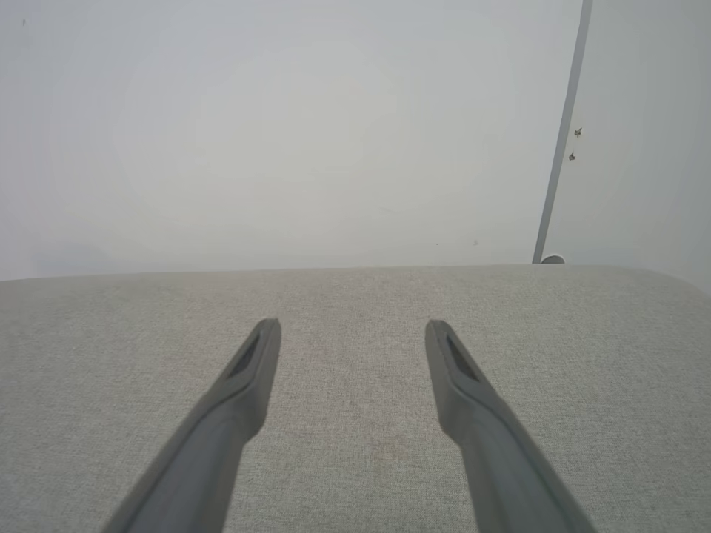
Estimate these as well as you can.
Operator: Depth to pixel <15, 239>, please.
(A) 13 inches
(B) 19 inches
(C) 9 inches
(D) 27 inches
Robot: D
Operator: From this vantage point, how far off is pixel <111, 405>?
(A) 11 inches
(B) 47 inches
(C) 5 inches
(D) 23 inches
Robot: A
Operator: Which of the two, pixel <202, 503> or pixel <555, 129>, is further from the camera?
(A) pixel <202, 503>
(B) pixel <555, 129>
Robot: B
Operator: Would you say pixel <115, 134> or pixel <371, 471> is farther from the camera?
(A) pixel <371, 471>
(B) pixel <115, 134>
Robot: B
Operator: How far apart are pixel <202, 503> and pixel <371, 471> in real space, point to point?
(A) 4 inches
(B) 8 inches
Robot: B
Operator: Along the viewing direction, how far away is pixel <409, 123>?
(A) 21 inches
(B) 11 inches
(C) 5 inches
(D) 3 inches
Robot: A
